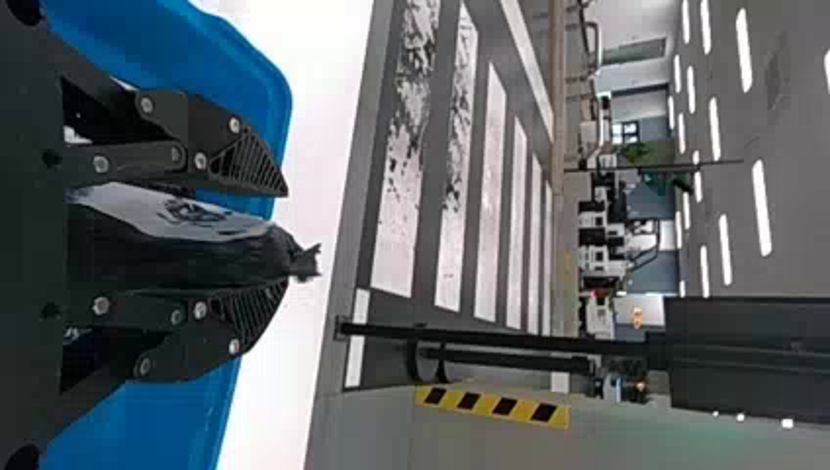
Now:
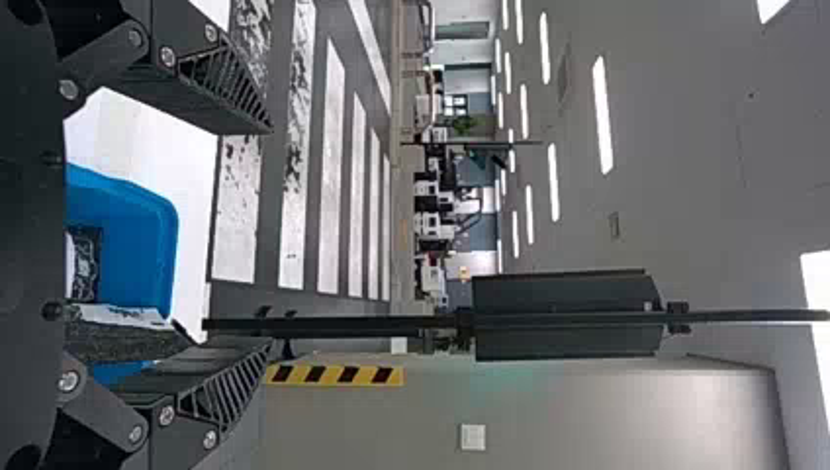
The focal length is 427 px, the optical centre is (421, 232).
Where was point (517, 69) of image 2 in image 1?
[704, 83]
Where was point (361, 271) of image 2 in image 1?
[520, 301]
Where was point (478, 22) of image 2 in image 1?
[652, 41]
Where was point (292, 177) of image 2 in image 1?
[452, 195]
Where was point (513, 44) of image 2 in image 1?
[698, 56]
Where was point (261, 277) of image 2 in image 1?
[418, 292]
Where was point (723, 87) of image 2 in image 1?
out of view
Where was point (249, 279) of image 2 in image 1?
[407, 293]
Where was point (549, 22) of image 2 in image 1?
[749, 20]
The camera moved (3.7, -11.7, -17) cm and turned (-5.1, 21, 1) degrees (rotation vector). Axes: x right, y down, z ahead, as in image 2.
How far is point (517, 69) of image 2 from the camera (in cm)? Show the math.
Same point in image 1: (704, 83)
Lens distortion: small
Without the rotation = (704, 83) rotated by (5.1, -21, -1) degrees = (519, 61)
Shift in y = 61 - 69 = -8 px, too small to triangulate
Estimated depth: about 945.9 cm
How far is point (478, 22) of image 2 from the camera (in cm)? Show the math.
Same point in image 1: (652, 41)
Lens distortion: small
Without the rotation = (652, 41) rotated by (5.1, -21, -1) degrees = (479, 16)
Shift in y = 16 - 22 = -6 px, too small to triangulate
Estimated depth: about 985.6 cm
